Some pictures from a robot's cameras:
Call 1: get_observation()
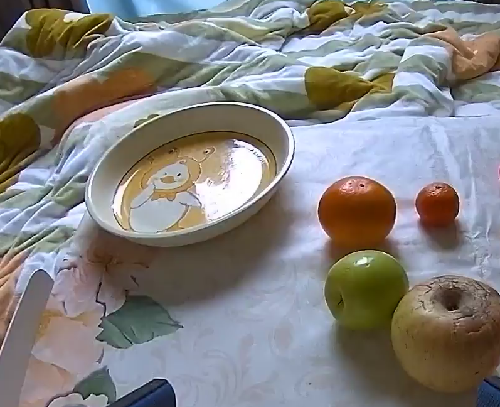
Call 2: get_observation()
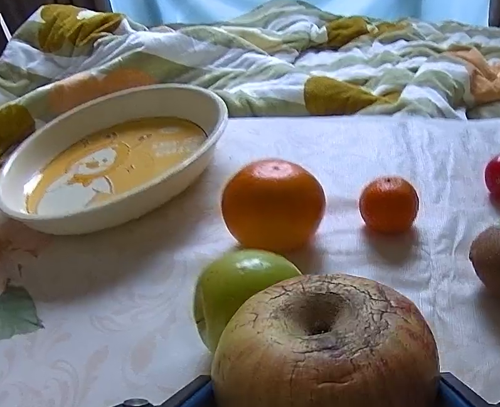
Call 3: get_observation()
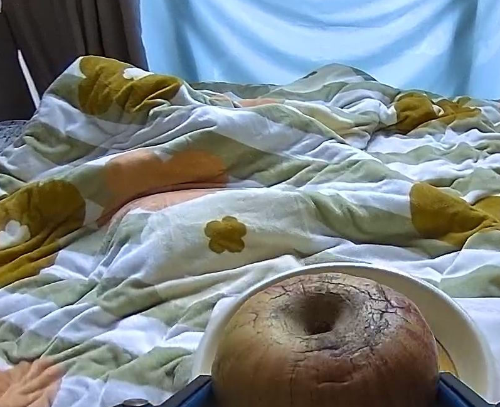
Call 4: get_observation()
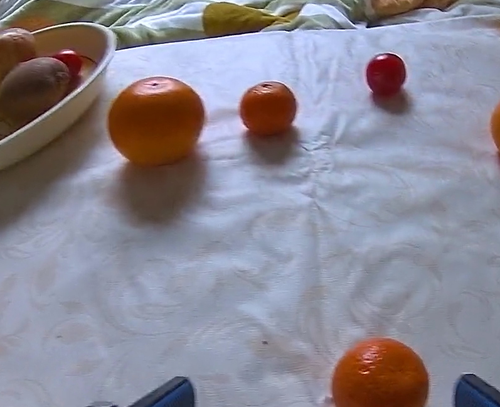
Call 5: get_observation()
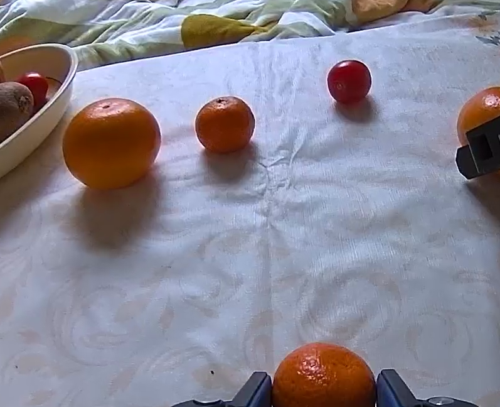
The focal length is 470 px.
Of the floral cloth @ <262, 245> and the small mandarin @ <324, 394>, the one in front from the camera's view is the small mandarin.
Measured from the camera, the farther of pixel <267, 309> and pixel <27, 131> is pixel <27, 131>.
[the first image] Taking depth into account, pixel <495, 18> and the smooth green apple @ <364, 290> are 1168 mm apart.
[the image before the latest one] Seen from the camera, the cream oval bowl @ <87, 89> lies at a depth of 307 mm.
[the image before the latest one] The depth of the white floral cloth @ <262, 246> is 229 mm.
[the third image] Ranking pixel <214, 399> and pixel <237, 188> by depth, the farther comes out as pixel <237, 188>.
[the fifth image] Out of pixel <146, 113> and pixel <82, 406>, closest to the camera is pixel <82, 406>.
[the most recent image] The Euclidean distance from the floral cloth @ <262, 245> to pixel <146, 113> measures 106 mm.
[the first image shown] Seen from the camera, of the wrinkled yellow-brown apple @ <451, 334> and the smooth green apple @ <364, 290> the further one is the smooth green apple.
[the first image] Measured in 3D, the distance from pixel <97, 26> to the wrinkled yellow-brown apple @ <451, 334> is 1086 mm.
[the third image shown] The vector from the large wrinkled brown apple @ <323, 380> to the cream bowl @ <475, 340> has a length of 217 mm.
